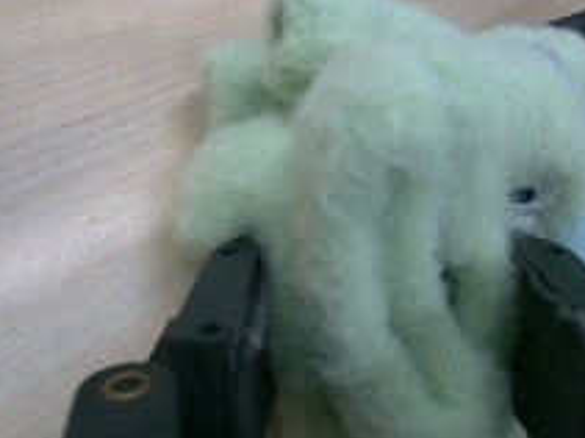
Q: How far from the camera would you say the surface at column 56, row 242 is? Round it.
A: 10 cm.
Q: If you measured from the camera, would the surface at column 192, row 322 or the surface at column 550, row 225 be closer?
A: The surface at column 192, row 322.
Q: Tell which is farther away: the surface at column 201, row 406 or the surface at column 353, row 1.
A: The surface at column 353, row 1.
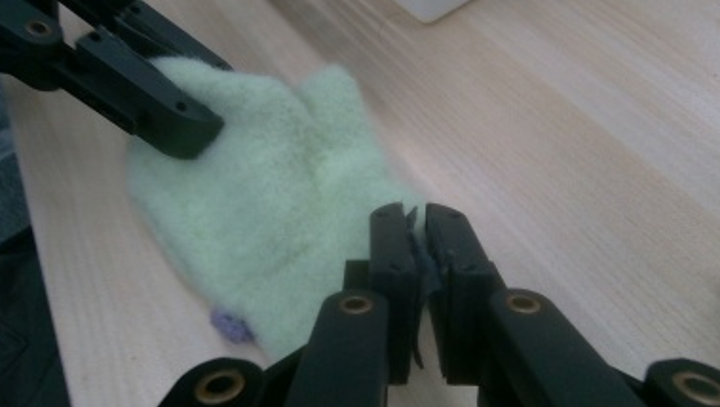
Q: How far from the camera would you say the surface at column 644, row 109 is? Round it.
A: 14 cm.
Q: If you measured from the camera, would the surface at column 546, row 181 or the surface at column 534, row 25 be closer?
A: The surface at column 546, row 181.
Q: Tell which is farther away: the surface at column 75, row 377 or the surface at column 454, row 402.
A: The surface at column 75, row 377.
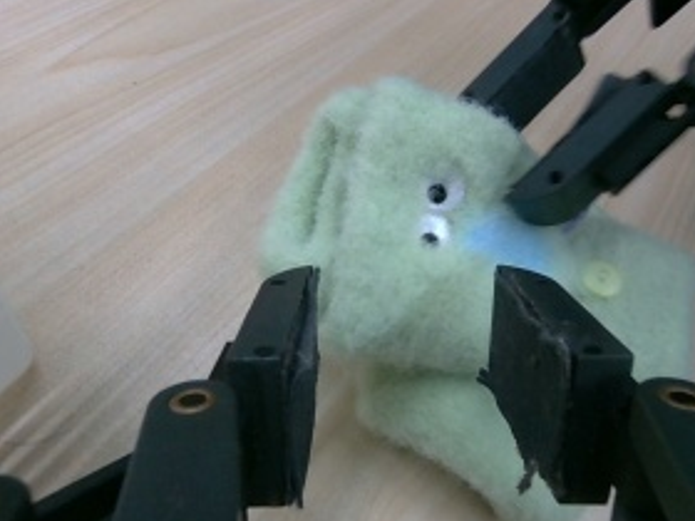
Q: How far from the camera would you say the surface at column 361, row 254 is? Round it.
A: 11 cm.
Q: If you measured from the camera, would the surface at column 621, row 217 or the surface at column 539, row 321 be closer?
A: The surface at column 539, row 321.
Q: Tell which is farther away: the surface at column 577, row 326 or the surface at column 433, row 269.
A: The surface at column 433, row 269.
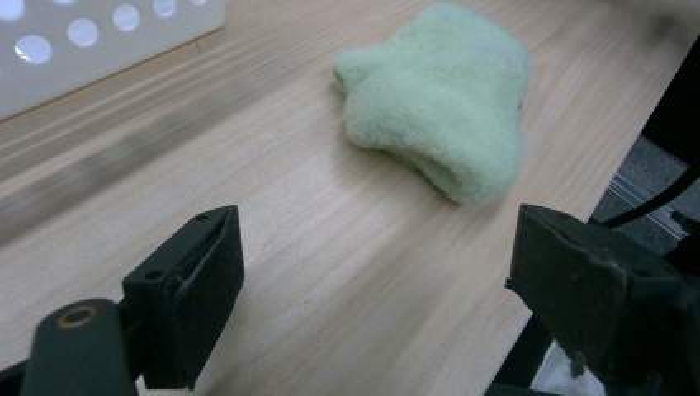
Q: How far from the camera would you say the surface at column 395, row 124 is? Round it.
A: 13 cm.
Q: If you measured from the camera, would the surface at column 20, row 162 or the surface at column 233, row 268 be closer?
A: The surface at column 233, row 268.
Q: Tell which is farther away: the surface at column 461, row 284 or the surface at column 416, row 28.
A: The surface at column 416, row 28.
